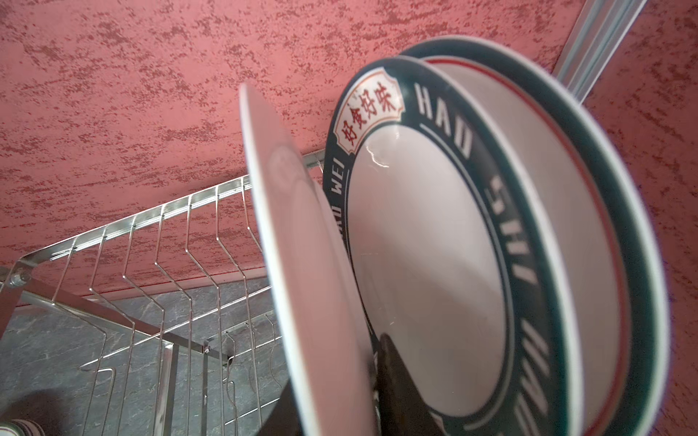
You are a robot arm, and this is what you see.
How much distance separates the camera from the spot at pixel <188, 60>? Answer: 24.0 centimeters.
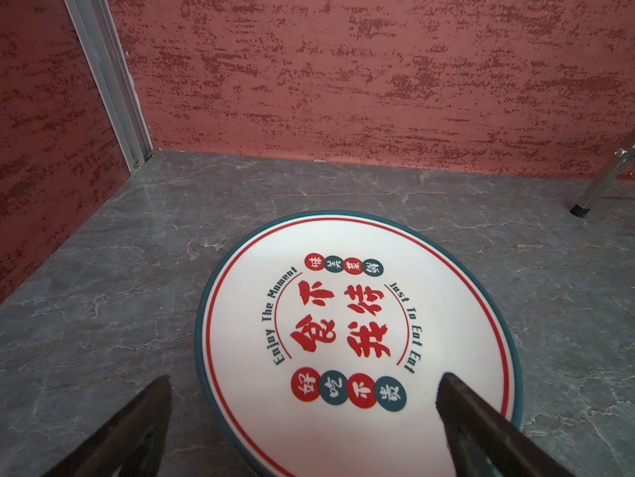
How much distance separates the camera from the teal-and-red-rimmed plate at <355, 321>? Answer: 19.4 centimeters.
